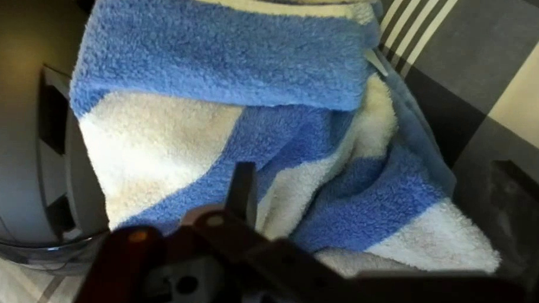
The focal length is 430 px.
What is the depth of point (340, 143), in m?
0.274
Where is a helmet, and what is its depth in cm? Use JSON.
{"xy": [3, 3], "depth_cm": 26.5}
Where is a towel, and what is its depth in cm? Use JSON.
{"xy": [231, 74], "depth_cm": 20.8}
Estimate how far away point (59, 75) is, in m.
0.266
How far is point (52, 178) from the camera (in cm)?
28.7
